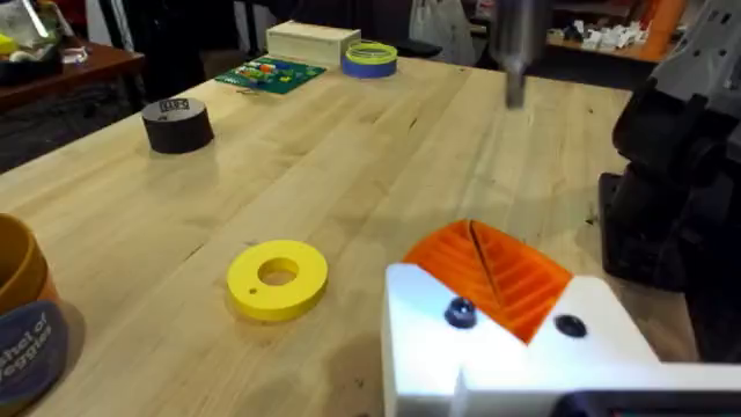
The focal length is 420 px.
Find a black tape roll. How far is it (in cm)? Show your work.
Location: (176, 116)
Edge pixels: (148, 134), (207, 116)
Apparent span = sqrt((207 - 148)^2 + (134 - 116)^2) = 62 px
Actual span ≈ 8.1 cm
Depth = focal length * actual span / apparent span = 420 * 8.1 / 62 = 54.9 cm
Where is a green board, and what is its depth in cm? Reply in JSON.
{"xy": [276, 81], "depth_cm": 83.1}
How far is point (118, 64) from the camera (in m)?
1.260
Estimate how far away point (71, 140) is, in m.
2.581
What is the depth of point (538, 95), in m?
0.807
